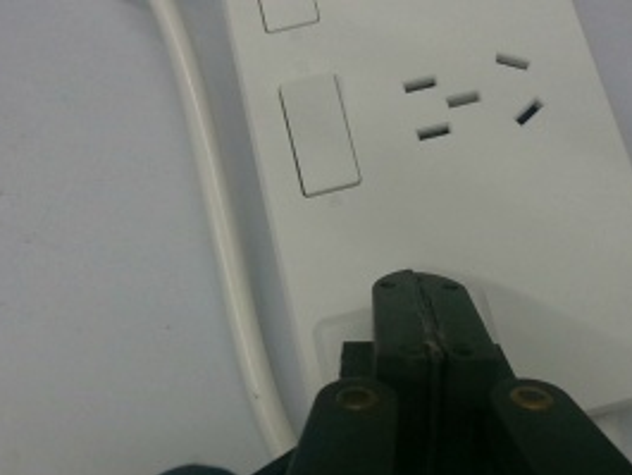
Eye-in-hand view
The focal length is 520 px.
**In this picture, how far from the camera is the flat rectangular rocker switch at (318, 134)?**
4.8 in, roughly.

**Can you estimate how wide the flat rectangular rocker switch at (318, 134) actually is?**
Somewhere near 0.5 in.

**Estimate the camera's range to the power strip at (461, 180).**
The depth is 4.6 in.

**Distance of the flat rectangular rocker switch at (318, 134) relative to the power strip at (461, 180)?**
1.4 in or so.

